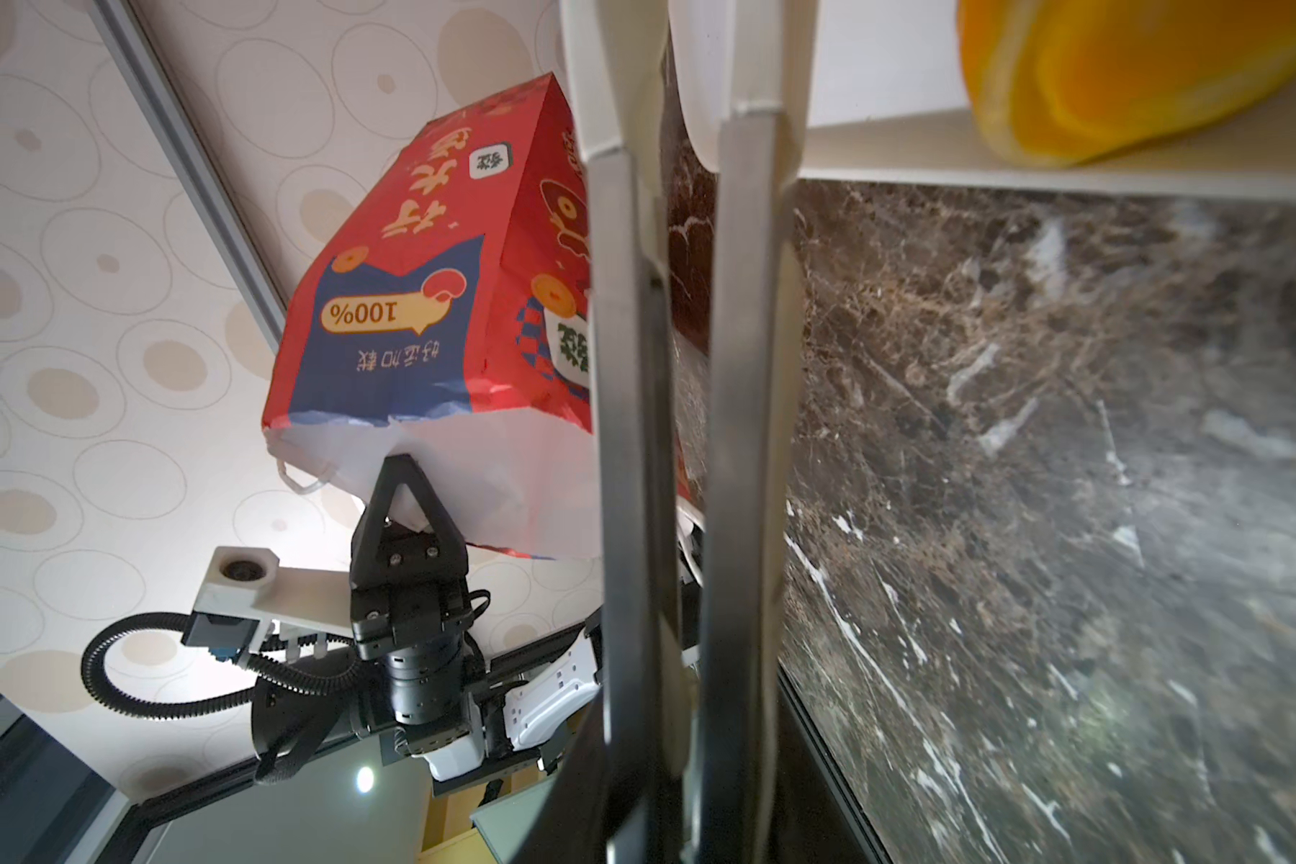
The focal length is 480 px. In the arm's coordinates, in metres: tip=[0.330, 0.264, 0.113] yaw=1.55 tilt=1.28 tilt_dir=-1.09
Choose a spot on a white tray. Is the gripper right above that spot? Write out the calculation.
White tray: at (890, 127)
Going straight down, the gripper lands at: (1083, 538)
Gap right in the picture ≈ -0.098 m
Gap up in the picture ≈ 0.045 m
Picture right, in the arm's axes = (cos(yaw), sin(yaw)) = (cos(1.55), sin(1.55)) = (0.021, 1.000)
Picture up, in the arm's axes = (-sin(yaw), cos(yaw)) = (-1.000, 0.021)
Move = gap right * picture right + gap up * picture up = -0.098 * (0.021, 1.000) + 0.045 * (-1.000, 0.021) = (-0.047, -0.097) m
Goal = tip + move = (0.330, 0.264) + (-0.047, -0.097) = (0.283, 0.167) m
Distance to move = sqrt((-0.047)^2 + (-0.097)^2) = 0.108 m
Lined up (within 0.02 m)? 0.108 >= 0.02, so no
